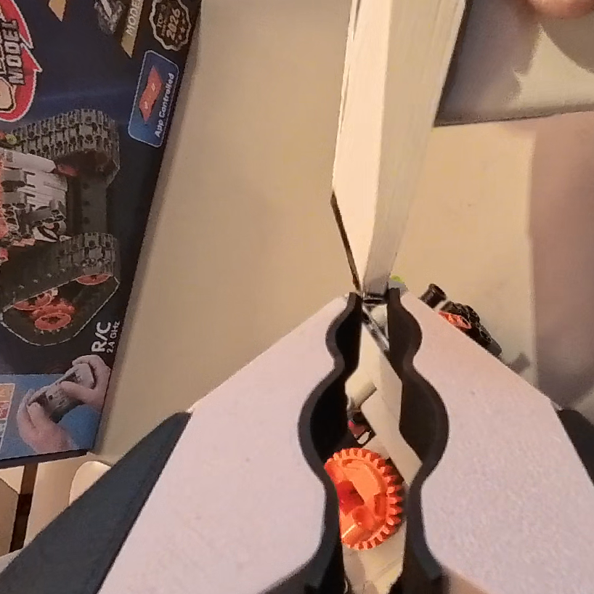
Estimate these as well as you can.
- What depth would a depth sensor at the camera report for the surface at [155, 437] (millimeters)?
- 92mm
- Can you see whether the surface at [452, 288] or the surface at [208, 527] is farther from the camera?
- the surface at [452, 288]
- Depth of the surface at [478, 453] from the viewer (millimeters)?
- 81mm
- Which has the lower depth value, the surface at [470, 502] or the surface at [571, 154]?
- the surface at [470, 502]
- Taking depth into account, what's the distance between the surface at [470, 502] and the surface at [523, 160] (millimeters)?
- 210mm
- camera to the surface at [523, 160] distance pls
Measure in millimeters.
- 249mm
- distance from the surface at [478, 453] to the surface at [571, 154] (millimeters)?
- 195mm
